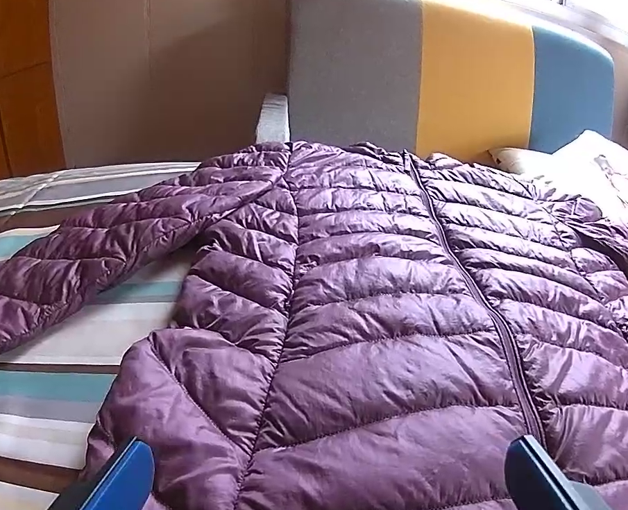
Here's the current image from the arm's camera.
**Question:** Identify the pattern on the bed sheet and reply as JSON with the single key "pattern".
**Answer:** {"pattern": "stripes"}

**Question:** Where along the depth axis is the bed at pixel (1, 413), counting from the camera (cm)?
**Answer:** around 20.8 cm

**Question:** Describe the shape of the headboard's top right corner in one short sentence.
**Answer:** The top right corner of the headboard is rounded.

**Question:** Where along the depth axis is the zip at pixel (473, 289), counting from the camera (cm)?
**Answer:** around 32.1 cm

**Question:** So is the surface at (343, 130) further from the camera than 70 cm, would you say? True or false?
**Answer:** true

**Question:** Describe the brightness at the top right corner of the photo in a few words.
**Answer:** Very bright, overexposed

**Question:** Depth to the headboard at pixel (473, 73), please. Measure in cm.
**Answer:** around 113.2 cm

